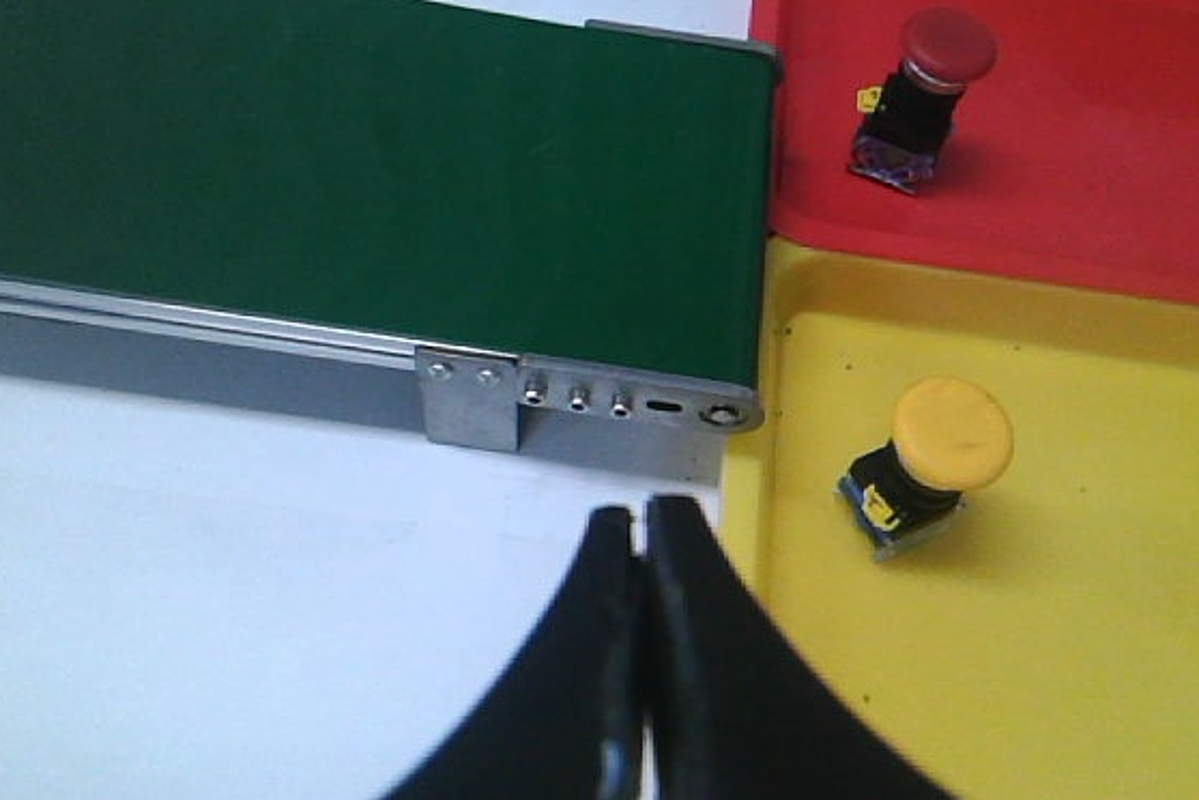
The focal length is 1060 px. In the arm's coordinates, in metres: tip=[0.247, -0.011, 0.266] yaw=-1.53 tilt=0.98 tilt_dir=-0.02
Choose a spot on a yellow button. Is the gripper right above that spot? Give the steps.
Yellow button: at (950, 433)
Where the gripper would land: below the picture
Offset right in the picture ~ 0.106 m
Offset up in the picture ~ 0.113 m
Picture right, in the arm's axes = (cos(yaw), sin(yaw)) = (cos(-1.53), sin(-1.53)) = (0.041, -0.999)
Picture up, in the arm's axes = (-sin(yaw), cos(yaw)) = (0.999, 0.041)
Move = offset right * picture right + offset up * picture up = 0.106 * (0.041, -0.999) + 0.113 * (0.999, 0.041) = (0.117, -0.101) m
Goal = tip + move = (0.247, -0.011) + (0.117, -0.101) = (0.364, -0.112) m
Distance to move = sqrt(0.117**2 + (-0.101)**2) = 0.155 m
Lined up (within 0.02 m)? 0.155 >= 0.02, so no
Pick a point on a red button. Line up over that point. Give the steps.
Red button: at (950, 46)
Where the gripper would land: below the picture
Offset right in the picture ~ 0.132 m
Offset up in the picture ~ 0.276 m
Picture right, in the arm's axes = (cos(yaw), sin(yaw)) = (cos(-1.53), sin(-1.53)) = (0.041, -0.999)
Picture up, in the arm's axes = (-sin(yaw), cos(yaw)) = (0.999, 0.041)
Move = offset right * picture right + offset up * picture up = 0.132 * (0.041, -0.999) + 0.276 * (0.999, 0.041) = (0.281, -0.121) m
Goal = tip + move = (0.247, -0.011) + (0.281, -0.121) = (0.528, -0.132) m
Distance to move = sqrt(0.281**2 + (-0.121)**2) = 0.306 m
Lined up before moving (within 0.02 m)? 0.306 >= 0.02, so no
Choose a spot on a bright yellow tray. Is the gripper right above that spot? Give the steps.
Bright yellow tray: at (1099, 659)
Where the gripper would land: below the picture
Offset right in the picture ~ 0.173 m
Offset up in the picture ~ 0.068 m
Picture right, in the arm's axes = (cos(yaw), sin(yaw)) = (cos(-1.53), sin(-1.53)) = (0.041, -0.999)
Picture up, in the arm's axes = (-sin(yaw), cos(yaw)) = (0.999, 0.041)
Move = offset right * picture right + offset up * picture up = 0.173 * (0.041, -0.999) + 0.068 * (0.999, 0.041) = (0.075, -0.170) m
Goal = tip + move = (0.247, -0.011) + (0.075, -0.170) = (0.322, -0.181) m
Distance to move = sqrt(0.075**2 + (-0.170)**2) = 0.186 m
Lined up (within 0.02 m)? 0.186 >= 0.02, so no
